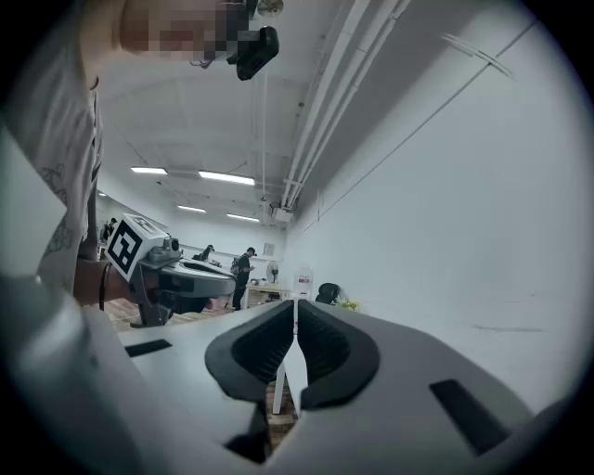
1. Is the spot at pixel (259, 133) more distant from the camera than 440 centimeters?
no
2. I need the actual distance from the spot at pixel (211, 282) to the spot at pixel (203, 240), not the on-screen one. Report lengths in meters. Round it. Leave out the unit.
6.78
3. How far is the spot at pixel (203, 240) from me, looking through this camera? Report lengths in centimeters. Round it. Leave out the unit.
557
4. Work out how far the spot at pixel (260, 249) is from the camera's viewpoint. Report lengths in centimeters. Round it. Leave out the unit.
589
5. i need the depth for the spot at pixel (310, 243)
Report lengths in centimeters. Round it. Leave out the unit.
269
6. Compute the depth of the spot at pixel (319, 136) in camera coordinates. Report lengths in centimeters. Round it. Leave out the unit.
139
